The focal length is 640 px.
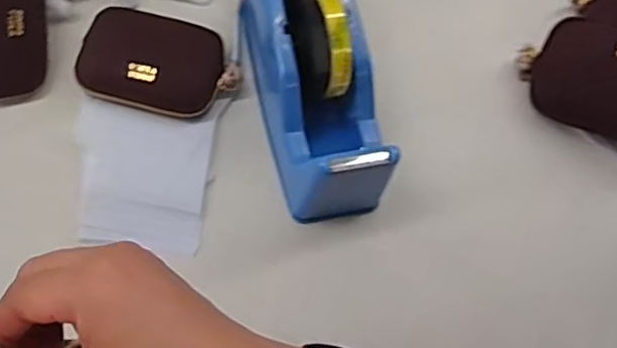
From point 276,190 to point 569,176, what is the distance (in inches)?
9.22

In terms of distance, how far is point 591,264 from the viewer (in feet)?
1.807

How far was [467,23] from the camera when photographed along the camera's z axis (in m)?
0.578

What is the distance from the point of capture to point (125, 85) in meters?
0.494

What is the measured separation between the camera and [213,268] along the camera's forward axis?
48.0 cm

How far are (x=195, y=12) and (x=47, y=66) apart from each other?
0.449 ft

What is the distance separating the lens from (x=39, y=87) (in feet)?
1.646

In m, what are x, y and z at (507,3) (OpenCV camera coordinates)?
(0.159, -0.143, 0.572)

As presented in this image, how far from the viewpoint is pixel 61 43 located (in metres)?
0.504

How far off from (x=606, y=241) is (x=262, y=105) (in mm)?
285

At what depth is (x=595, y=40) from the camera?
53.9 cm

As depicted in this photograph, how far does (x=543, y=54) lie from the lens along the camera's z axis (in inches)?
21.60

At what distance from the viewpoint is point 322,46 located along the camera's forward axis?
450mm

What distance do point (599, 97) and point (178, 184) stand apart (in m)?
0.327

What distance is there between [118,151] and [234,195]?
0.099 meters

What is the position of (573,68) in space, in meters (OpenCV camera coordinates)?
(0.196, -0.083, 0.539)

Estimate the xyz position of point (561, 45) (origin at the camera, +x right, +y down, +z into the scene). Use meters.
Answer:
(0.189, -0.101, 0.544)

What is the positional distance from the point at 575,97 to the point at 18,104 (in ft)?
1.456
